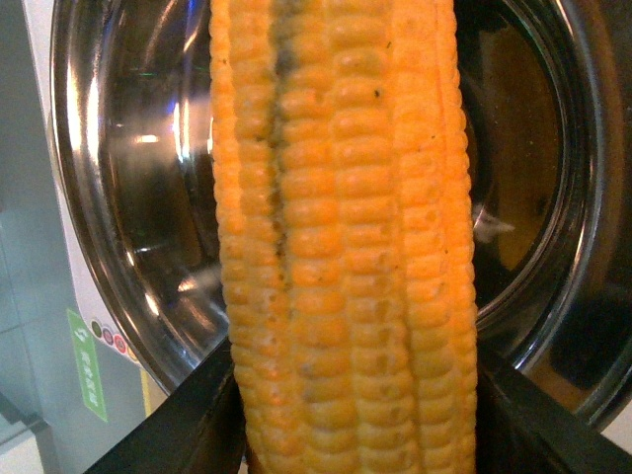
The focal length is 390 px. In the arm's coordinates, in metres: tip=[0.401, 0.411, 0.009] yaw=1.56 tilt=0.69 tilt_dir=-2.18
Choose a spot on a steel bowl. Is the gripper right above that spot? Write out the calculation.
Steel bowl: at (129, 197)
Going straight down, the gripper lands at: (347, 329)
Error right in the image ≈ -0.150 m
Error up in the image ≈ 0.026 m
Image right, in the arm's axes = (cos(yaw), sin(yaw)) = (cos(1.56), sin(1.56)) = (0.011, 1.000)
Image up, in the arm's axes = (-sin(yaw), cos(yaw)) = (-1.000, 0.011)
Move = error right × image right + error up × image up = -0.150 × (0.011, 1.000) + 0.026 × (-1.000, 0.011) = (-0.028, -0.150) m
Target = tip + move = (0.401, 0.411) + (-0.028, -0.150) = (0.373, 0.261) m
Distance to move = √((-0.028)² + (-0.150)²) = 0.153 m
Lined up (within 0.02 m)? 0.153 ≥ 0.02, so no
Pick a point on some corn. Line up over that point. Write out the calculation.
Corn: at (346, 248)
Going straight down, the gripper lands at: (347, 329)
Error right in the image ≈ 0.016 m
Error up in the image ≈ 0.027 m
Image right, in the arm's axes = (cos(yaw), sin(yaw)) = (cos(1.56), sin(1.56)) = (0.011, 1.000)
Image up, in the arm's axes = (-sin(yaw), cos(yaw)) = (-1.000, 0.011)
Move = error right × image right + error up × image up = 0.016 × (0.011, 1.000) + 0.027 × (-1.000, 0.011) = (-0.027, 0.016) m
Target = tip + move = (0.401, 0.411) + (-0.027, 0.016) = (0.374, 0.427) m
Distance to move = √((-0.027)² + 0.016²) = 0.031 m
Lined up before the move (within 0.02 m)? 0.031 ≥ 0.02, so no
